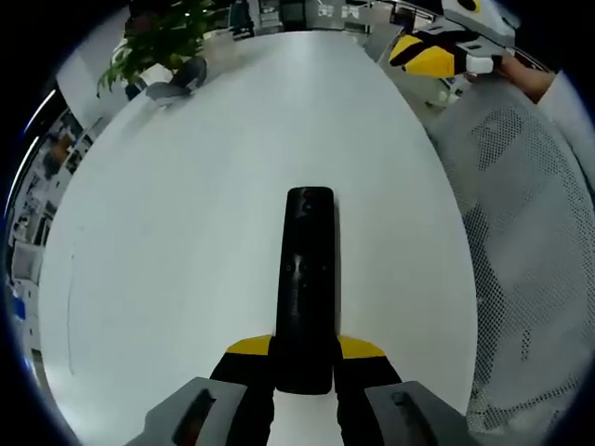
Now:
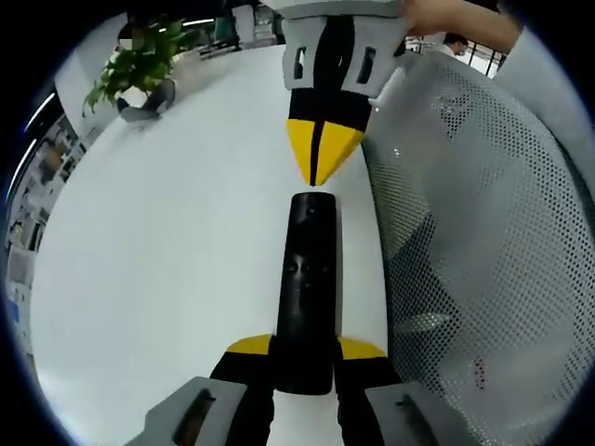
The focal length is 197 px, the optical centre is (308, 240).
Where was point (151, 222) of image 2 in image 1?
[220, 202]
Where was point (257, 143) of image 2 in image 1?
[337, 126]
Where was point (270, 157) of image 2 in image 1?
[357, 141]
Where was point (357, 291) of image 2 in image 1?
[456, 270]
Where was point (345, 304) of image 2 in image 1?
[450, 281]
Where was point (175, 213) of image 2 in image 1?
[258, 191]
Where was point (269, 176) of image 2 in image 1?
[364, 160]
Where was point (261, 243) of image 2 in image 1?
[378, 227]
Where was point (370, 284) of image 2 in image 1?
[463, 264]
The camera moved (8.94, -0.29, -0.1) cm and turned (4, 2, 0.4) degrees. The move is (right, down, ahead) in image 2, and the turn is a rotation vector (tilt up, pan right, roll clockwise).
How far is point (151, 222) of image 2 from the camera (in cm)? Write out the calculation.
Same point in image 1: (220, 202)
Lens distortion: too large to triangulate
Estimated depth ≈ 17.0 cm
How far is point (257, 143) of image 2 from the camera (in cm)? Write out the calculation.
Same point in image 1: (337, 126)
Lens distortion: too large to triangulate
Estimated depth ≈ 21.8 cm
